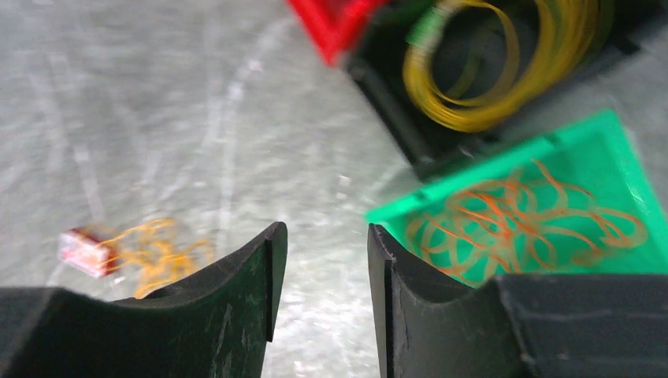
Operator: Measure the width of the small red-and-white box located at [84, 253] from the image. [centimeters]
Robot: 4.6 cm or so.
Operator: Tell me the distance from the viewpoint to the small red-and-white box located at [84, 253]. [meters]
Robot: About 0.415 m from the camera.
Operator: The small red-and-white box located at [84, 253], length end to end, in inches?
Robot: My estimate is 3.1 in.
